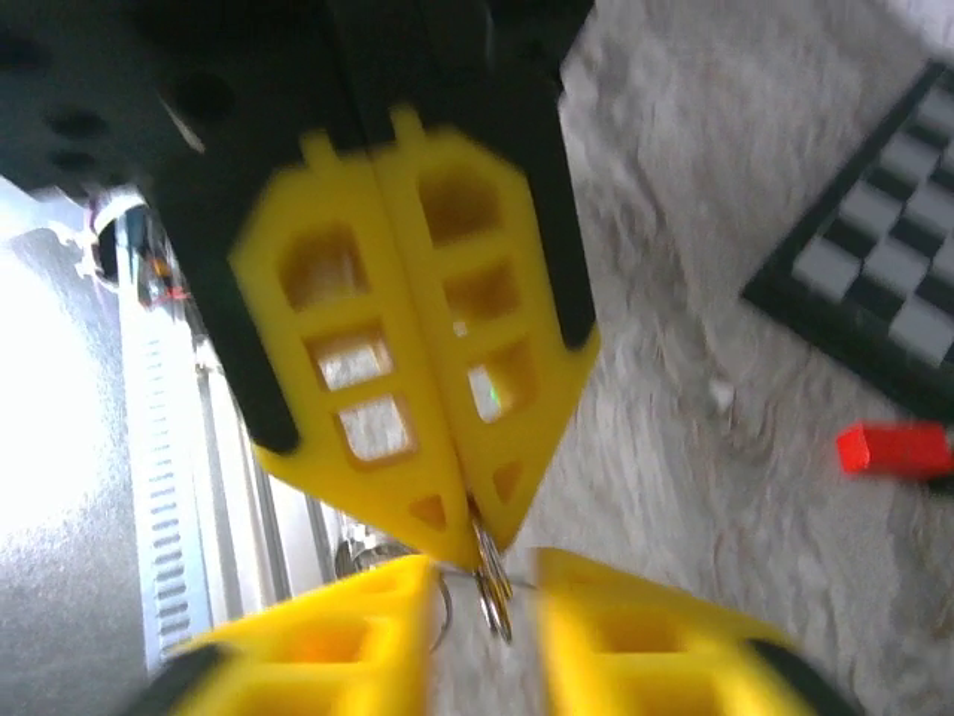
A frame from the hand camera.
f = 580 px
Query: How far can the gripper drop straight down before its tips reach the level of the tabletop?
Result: approx. 29.8 centimetres
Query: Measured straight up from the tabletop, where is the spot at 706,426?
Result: approx. 0.0 centimetres
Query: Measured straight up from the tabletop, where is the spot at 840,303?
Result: approx. 4.0 centimetres
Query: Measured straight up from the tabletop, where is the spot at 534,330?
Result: approx. 32.6 centimetres
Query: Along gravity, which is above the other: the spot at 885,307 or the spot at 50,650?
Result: the spot at 885,307
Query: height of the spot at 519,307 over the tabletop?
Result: approx. 32.9 centimetres
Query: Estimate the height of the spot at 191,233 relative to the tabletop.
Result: approx. 34.3 centimetres
